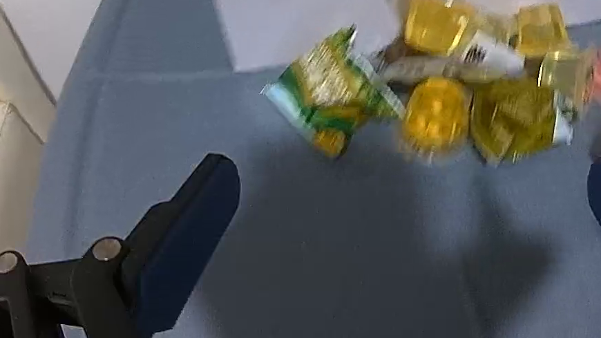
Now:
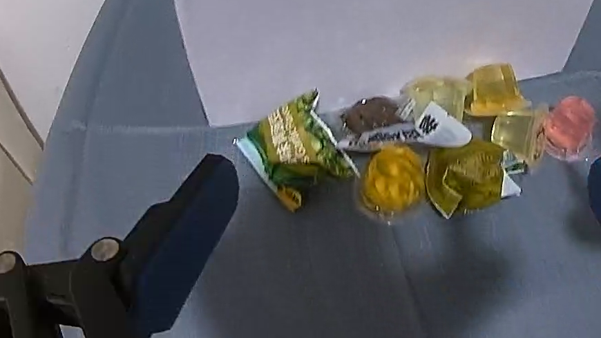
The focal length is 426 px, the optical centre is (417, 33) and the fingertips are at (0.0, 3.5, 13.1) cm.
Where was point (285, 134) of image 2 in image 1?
[323, 73]
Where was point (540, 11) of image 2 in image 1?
out of view
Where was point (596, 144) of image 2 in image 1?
out of view
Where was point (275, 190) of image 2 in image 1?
[311, 136]
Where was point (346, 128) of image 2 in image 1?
[386, 63]
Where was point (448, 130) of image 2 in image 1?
[497, 60]
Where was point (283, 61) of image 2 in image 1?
out of view
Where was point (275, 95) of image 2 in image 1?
[309, 33]
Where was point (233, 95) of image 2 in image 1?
[263, 34]
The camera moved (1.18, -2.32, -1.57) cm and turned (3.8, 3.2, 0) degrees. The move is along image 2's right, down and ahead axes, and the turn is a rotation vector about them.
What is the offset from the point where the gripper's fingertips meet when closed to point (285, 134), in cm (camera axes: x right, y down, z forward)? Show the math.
Match in image 1: (323, 73)
Lens distortion: too large to triangulate
Depth ≈ 23.3 cm
Right of the camera ≈ -7.6 cm
Down from the camera ≈ 5.8 cm
Offset = (right, down, depth) - fingertips = (-7.6, 5.8, 23.3) - (0.0, 3.5, 13.1) = (-7.6, 2.3, 10.2) cm
Would the fingertips close on that exact spot? no
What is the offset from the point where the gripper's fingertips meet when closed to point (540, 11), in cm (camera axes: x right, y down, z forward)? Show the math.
Match in image 1: out of view, so can't triangulate
Depth ≈ 29.0 cm
Right of the camera ≈ 8.7 cm
Down from the camera ≈ -1.6 cm
Offset = (right, down, depth) - fingertips = (8.7, -1.6, 29.0) - (0.0, 3.5, 13.1) = (8.7, -5.1, 15.9) cm
Would the fingertips close on that exact spot? no
